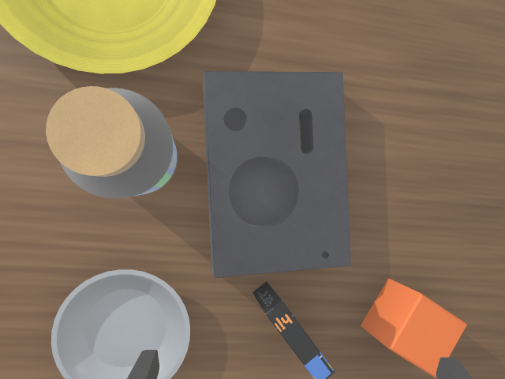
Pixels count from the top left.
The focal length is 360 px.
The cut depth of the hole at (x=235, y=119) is 0.006 m.
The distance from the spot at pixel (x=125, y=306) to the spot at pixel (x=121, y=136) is 0.147 m.
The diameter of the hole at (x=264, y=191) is 0.044 m.
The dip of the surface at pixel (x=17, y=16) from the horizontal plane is 27°.
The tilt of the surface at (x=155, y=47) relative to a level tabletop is 27°.
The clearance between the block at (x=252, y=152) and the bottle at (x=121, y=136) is 0.019 m.
